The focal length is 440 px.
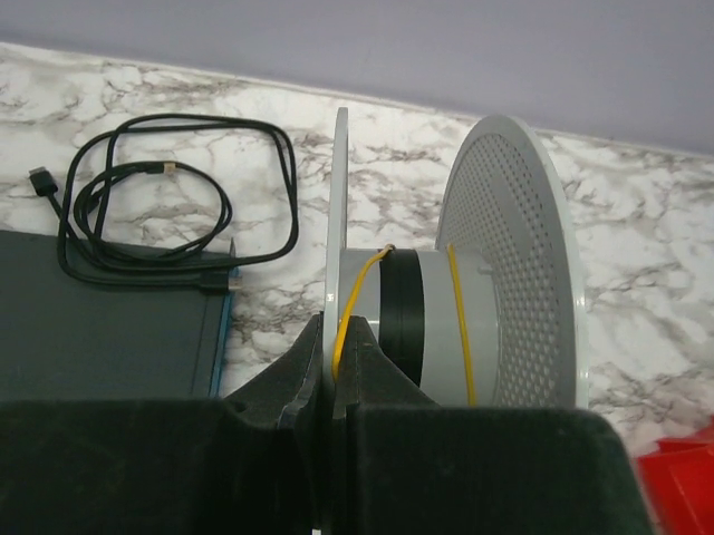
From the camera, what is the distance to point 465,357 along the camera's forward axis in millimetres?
163

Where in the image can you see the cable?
(355, 293)

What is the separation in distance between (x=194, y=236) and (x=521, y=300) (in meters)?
0.422

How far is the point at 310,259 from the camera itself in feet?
1.668

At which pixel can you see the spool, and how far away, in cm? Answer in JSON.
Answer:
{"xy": [524, 223], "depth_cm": 14.5}

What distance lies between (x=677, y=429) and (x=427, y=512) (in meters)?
0.647

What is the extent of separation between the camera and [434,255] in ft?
0.613

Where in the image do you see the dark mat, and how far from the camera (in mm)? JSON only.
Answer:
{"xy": [100, 323], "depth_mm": 402}

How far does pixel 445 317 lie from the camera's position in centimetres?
16.7

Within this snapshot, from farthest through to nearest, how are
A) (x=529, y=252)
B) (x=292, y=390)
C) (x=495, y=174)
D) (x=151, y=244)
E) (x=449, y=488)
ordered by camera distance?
(x=151, y=244), (x=495, y=174), (x=529, y=252), (x=292, y=390), (x=449, y=488)

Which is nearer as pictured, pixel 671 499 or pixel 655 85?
pixel 671 499

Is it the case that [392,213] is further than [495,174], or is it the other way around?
[392,213]

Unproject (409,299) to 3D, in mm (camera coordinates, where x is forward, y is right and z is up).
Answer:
(169, 19, -10)

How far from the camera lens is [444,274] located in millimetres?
178

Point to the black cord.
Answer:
(167, 201)

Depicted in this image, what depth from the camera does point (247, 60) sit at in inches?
21.95

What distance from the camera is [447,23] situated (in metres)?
0.497

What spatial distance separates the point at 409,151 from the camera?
585 mm

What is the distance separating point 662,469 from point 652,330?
0.179m

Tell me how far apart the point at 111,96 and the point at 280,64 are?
212 millimetres

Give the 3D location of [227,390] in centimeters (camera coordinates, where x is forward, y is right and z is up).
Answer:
(44.4, -13.5, -12.0)
